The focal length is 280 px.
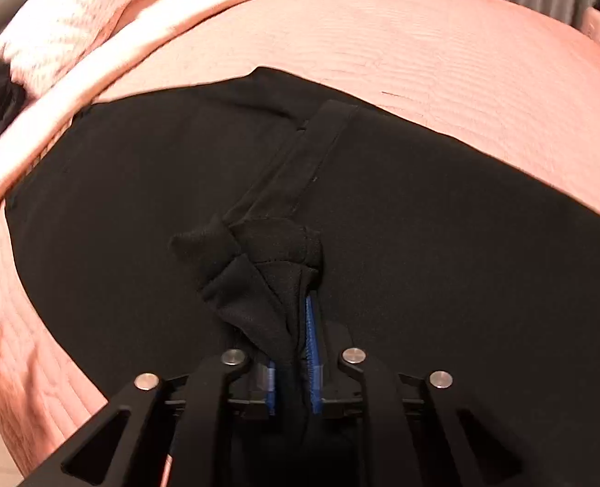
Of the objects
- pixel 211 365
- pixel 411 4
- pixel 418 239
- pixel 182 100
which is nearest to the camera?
pixel 211 365

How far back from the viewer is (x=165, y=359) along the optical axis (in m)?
0.122

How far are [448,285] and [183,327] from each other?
12.9 centimetres

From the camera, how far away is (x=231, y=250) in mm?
138

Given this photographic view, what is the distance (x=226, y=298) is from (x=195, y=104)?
0.195 m

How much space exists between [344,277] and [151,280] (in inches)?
4.18

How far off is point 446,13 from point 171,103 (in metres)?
0.521

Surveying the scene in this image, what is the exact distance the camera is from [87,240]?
0.169 meters

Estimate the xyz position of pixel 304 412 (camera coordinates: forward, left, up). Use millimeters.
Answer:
(101, -2, -69)

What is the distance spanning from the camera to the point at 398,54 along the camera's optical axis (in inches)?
10.11

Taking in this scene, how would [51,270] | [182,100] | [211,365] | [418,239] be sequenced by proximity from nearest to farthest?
[211,365] < [418,239] < [51,270] < [182,100]

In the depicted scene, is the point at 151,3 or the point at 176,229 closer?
the point at 176,229

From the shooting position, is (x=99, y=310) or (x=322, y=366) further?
(x=99, y=310)

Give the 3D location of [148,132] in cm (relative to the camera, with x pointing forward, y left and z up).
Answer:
(21.9, 13.7, 9.9)

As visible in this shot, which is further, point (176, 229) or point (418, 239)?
point (176, 229)

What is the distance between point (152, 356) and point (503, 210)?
0.207 m

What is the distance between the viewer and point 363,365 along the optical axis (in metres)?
0.077

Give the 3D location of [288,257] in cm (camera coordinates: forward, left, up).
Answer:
(13.4, 0.5, -0.7)

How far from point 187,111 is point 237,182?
11.4 centimetres

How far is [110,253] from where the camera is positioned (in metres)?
0.160

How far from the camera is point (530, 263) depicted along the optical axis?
0.117 metres

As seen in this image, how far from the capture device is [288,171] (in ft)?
0.544

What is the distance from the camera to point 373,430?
5.3cm
